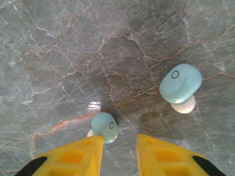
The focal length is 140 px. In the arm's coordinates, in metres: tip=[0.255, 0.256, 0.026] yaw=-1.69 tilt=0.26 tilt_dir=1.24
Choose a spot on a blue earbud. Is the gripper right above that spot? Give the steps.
Blue earbud: pixel (104, 126)
Going straight down, the gripper lands at: (123, 131)
Error right in the image ≈ -0.010 m
Error up in the image ≈ 0.009 m
Image right, in the arm's axes = (cos(yaw), sin(yaw)) = (cos(-1.69), sin(-1.69)) = (-0.119, -0.993)
Image up, in the arm's axes = (-sin(yaw), cos(yaw)) = (0.993, -0.119)
Move = error right × image right + error up × image up = -0.010 × (-0.119, -0.993) + 0.009 × (0.993, -0.119) = (0.010, 0.009) m
New position = tip + move = (0.255, 0.256) + (0.010, 0.009) = (0.265, 0.265) m
Length of the move = √(0.010² + 0.009²) = 0.013 m
Lined up (within 0.02 m)? 0.013 < 0.02, so yes
